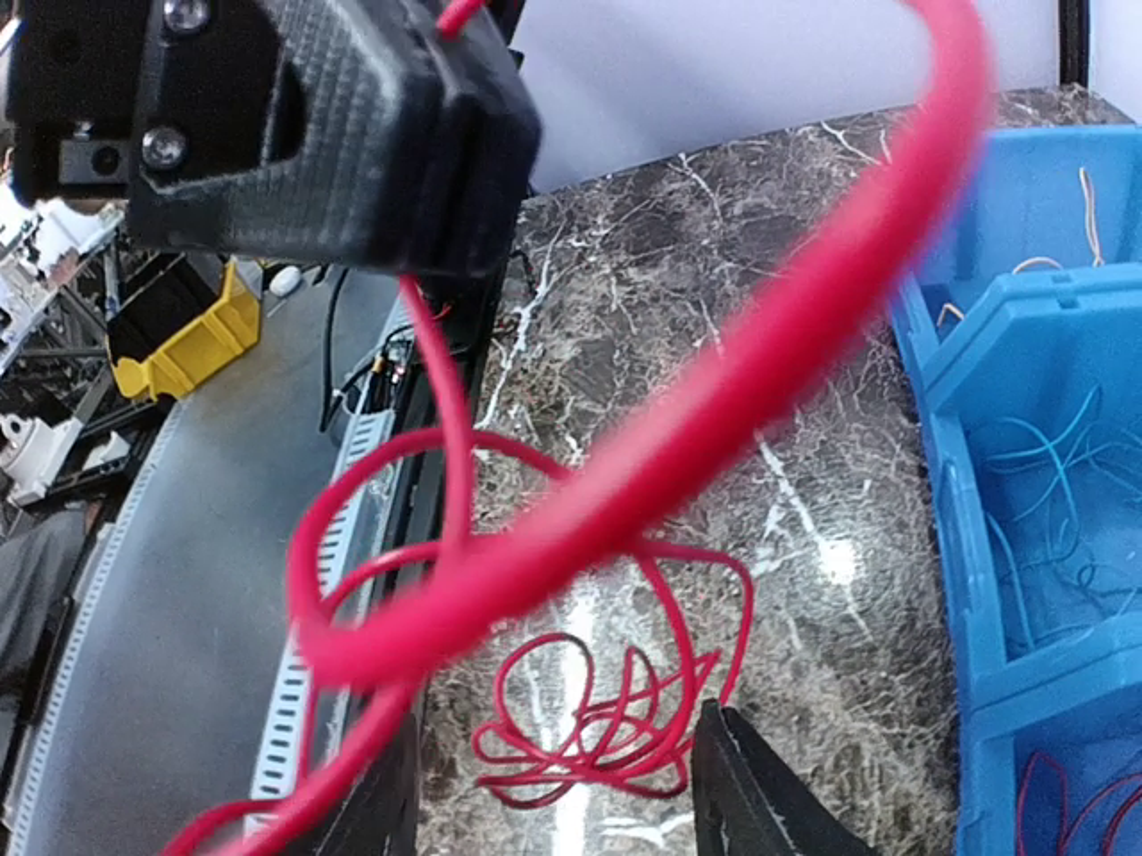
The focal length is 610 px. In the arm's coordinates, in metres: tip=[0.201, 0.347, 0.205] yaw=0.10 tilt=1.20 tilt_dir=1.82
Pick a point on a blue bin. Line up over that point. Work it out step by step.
Blue bin: pixel (1028, 384)
Spot straight below the gripper: (708, 818)
Offset right in the image ≈ 0.187 m
Offset up in the image ≈ 0.142 m
Image right, in the arm's axes = (cos(yaw), sin(yaw)) = (cos(0.10), sin(0.10)) = (0.995, 0.100)
Image up, in the arm's axes = (-sin(yaw), cos(yaw)) = (-0.100, 0.995)
Move = offset right × image right + offset up × image up = 0.187 × (0.995, 0.100) + 0.142 × (-0.100, 0.995) = (0.172, 0.160) m
New position = tip + move = (0.201, 0.347) + (0.172, 0.160) = (0.373, 0.507) m
Distance to move = √(0.172² + 0.160²) = 0.235 m
Lined up before moving (within 0.02 m)? 0.235 ≥ 0.02, so no
